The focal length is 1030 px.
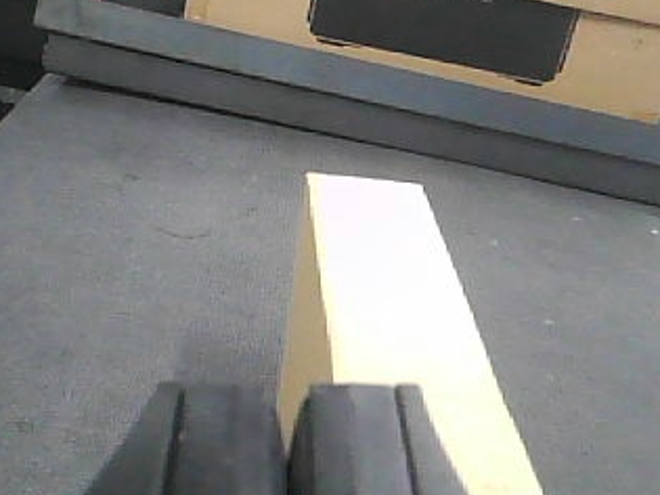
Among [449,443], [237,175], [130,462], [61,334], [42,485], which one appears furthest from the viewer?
[237,175]

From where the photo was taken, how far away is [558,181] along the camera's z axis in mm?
970

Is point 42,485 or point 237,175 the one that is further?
point 237,175

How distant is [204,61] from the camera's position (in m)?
0.915

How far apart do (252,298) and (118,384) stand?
14.1 centimetres

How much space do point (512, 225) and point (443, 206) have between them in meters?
0.057

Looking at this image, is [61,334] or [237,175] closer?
[61,334]

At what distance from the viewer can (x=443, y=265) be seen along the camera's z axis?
1.344 feet

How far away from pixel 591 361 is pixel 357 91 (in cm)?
35.7

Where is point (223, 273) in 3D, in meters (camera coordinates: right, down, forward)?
(-0.069, 0.017, 0.672)

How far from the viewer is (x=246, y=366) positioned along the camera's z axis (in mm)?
581

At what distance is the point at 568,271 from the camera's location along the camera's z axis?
804 mm

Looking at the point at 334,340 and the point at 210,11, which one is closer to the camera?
the point at 334,340

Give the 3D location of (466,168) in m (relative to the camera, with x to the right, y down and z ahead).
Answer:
(0.123, -0.072, 0.945)

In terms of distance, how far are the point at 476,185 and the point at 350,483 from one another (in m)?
0.838

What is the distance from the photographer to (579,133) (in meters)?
0.946

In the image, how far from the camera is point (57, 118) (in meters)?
0.844

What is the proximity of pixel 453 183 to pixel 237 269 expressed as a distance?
0.293 metres

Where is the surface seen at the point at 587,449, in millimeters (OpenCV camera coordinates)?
(137, 107, 577)

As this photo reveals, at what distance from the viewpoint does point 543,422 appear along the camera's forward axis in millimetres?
597

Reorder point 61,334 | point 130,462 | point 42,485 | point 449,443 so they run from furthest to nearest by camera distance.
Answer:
point 61,334, point 42,485, point 449,443, point 130,462

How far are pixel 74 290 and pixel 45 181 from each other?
0.534 ft

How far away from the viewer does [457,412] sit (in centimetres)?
32.0
